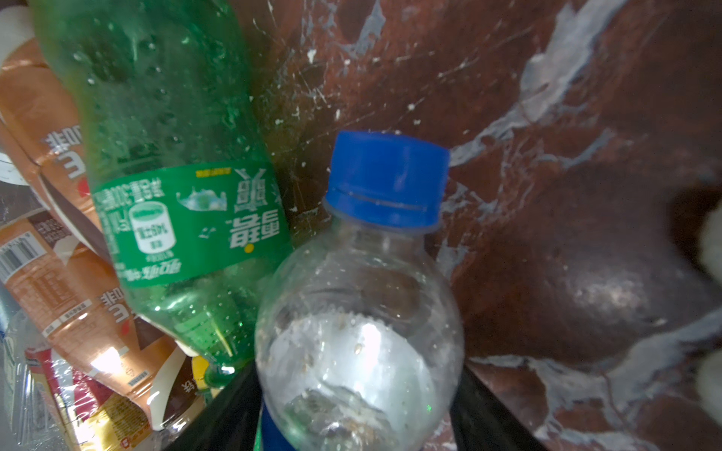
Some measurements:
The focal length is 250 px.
Point <620, 94> or point <210, 347>: which one is farther away from the camera? -> Point <210, 347>
Is the distance from the camera to point <527, 297> greater than the distance to point <287, 123>? -> No
Estimate the real-world distance between point <481, 120> and point <287, 123>. -> 7.9cm
Camera-to-point <195, 70> range? -> 8.0cm
Quick one: depth of point <151, 42>? -> 7.5cm
Compute the norm of the vector from point <151, 42> to point <210, 347>. -> 9.4cm
